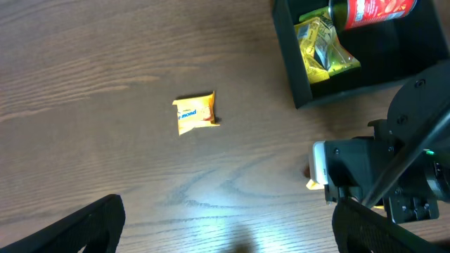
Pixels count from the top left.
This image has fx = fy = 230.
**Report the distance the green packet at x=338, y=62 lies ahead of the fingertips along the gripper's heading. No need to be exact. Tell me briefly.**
12 inches ahead.

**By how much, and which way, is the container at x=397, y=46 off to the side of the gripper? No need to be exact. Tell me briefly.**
Just about 11 inches right.

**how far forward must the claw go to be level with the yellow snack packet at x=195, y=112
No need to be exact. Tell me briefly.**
11 inches from the fingertips.

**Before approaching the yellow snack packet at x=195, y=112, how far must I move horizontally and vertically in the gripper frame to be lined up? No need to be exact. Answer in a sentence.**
In the tool frame, pointing the fingers straight at the yellow snack packet at x=195, y=112 calls for a shift of 2 inches left and 3 inches down.

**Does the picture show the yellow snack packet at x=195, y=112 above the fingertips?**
Yes.

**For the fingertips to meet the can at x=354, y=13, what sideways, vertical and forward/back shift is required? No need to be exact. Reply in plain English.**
7 inches right, 3 inches up and 12 inches forward in the gripper frame.

